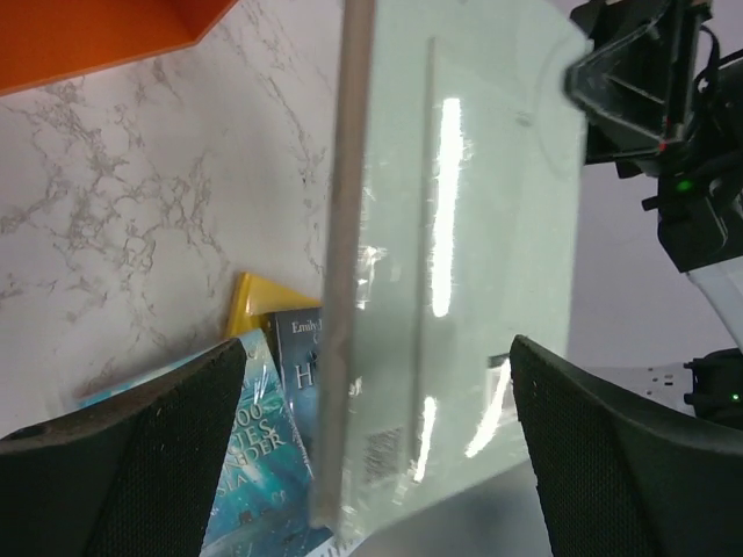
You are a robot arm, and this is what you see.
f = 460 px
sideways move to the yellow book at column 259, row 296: 12.6 cm to the left
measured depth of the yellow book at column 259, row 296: 48.9 cm
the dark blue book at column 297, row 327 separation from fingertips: 34.5 cm
